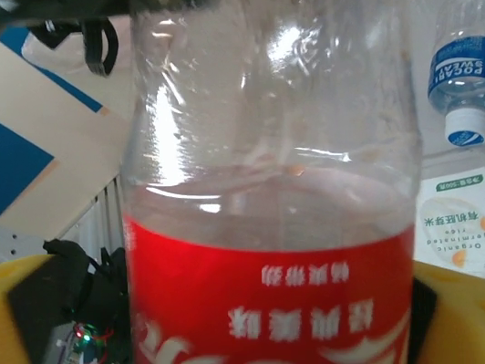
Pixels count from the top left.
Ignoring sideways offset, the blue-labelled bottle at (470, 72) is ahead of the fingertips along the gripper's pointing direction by 22.3 cm.
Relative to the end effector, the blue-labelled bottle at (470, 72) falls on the right.
